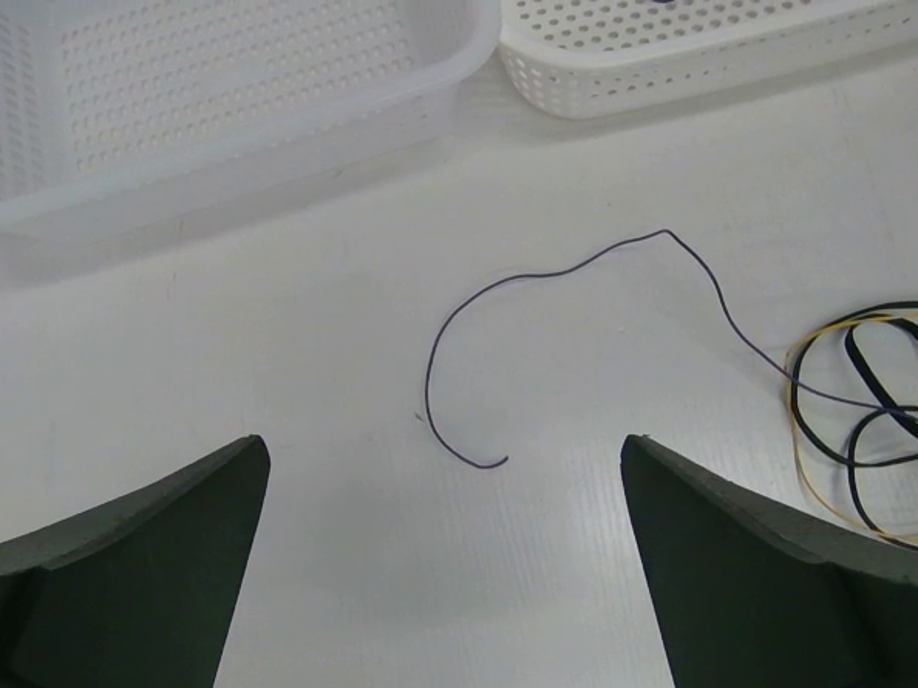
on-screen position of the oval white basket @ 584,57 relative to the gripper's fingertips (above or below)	Above
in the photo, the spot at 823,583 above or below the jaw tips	Below
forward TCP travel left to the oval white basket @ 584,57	10 inches
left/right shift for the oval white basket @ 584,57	Right 3 inches
